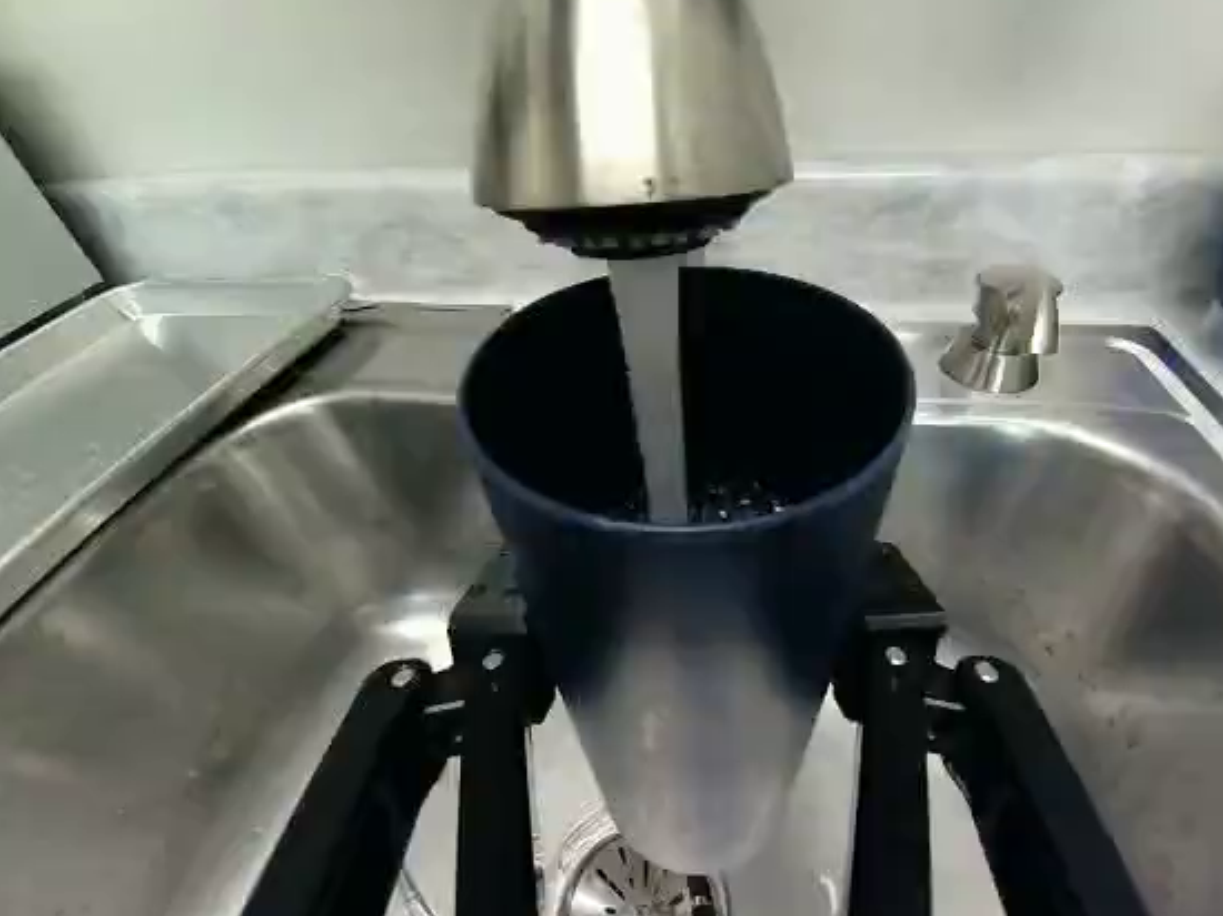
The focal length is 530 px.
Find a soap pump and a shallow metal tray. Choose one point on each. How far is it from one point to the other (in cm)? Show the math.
Soap pump: pixel (1006, 332), depth ≈ 28.3 cm
Shallow metal tray: pixel (145, 407), depth ≈ 33.5 cm
Difference in the image plane ≈ 52.3 cm
Depth difference = 33.5 - 28.3 = 5.2 cm
Distance = √(difference in the image plane² + depth difference²) = √(52.3² + 5.2²) = 52.6 cm
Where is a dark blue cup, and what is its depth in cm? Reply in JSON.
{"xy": [692, 654], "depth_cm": 8.1}
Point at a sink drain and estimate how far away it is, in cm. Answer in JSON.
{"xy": [628, 890], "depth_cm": 31.1}
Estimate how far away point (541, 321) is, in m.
0.109
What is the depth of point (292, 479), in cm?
33.3
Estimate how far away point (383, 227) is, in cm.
39.7
